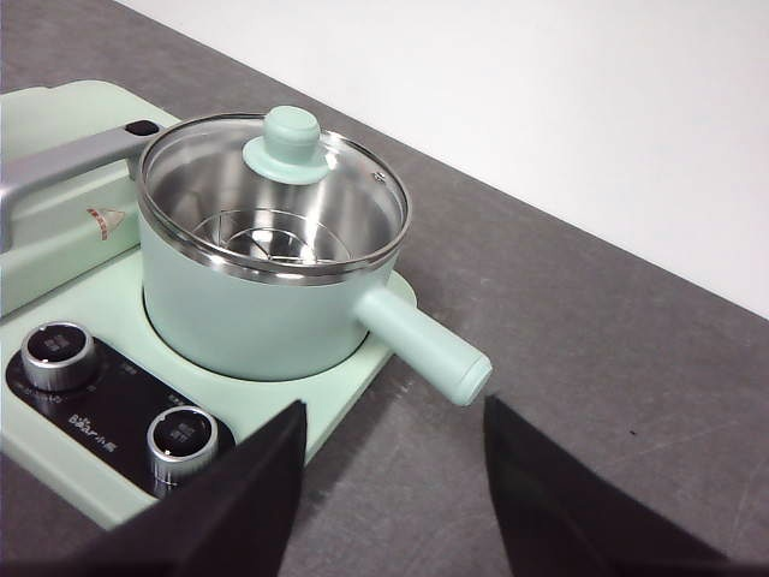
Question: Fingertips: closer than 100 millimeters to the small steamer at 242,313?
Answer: no

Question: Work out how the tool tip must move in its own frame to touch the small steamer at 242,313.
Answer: 81 millimeters to the left, 45 millimeters down, 158 millimeters forward

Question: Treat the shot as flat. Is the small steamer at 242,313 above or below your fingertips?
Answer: above

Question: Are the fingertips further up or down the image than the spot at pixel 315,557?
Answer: up

